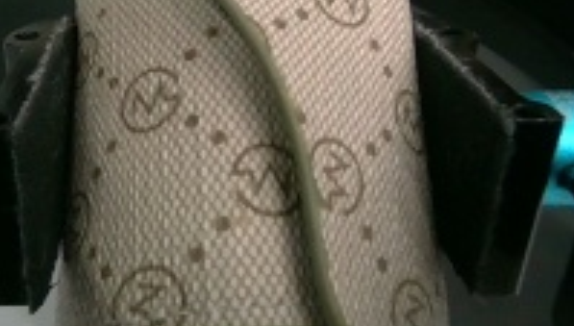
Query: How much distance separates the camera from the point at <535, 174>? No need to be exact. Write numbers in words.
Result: Nine centimetres.
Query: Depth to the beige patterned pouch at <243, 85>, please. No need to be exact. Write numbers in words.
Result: Nine centimetres.
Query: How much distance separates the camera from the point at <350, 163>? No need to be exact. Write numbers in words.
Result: Nine centimetres.
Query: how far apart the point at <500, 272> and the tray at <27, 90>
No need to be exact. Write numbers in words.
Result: Tray not found.
